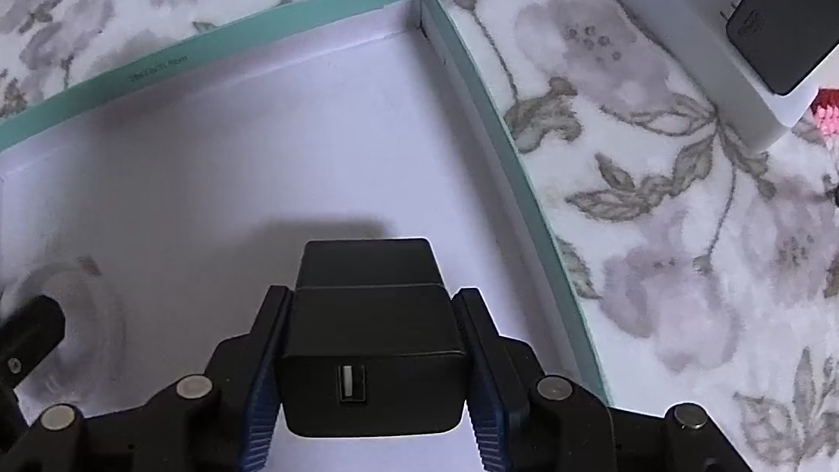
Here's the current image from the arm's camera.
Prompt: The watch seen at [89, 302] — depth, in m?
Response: 0.157 meters

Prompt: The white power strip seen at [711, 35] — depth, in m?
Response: 0.162 meters

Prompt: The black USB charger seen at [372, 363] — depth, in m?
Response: 0.091 meters

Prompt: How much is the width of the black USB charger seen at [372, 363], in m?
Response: 0.038 meters

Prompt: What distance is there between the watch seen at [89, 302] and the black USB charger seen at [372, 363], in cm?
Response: 12.9 centimeters

